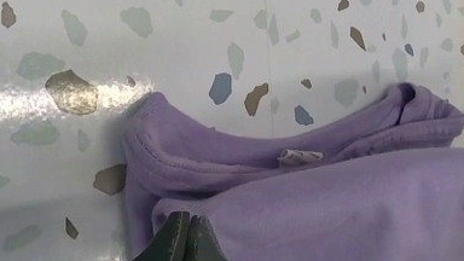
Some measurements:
Sideways move to line up with the purple fabric at (407, 228), please.
(1) left by 10.9cm (2) right by 10.9cm
=> 2
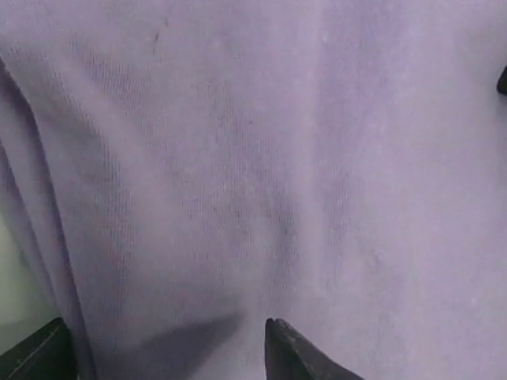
Sideways move to line up with the purple fabric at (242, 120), please.
(1) left by 2.0cm (2) right by 2.0cm
=> 2
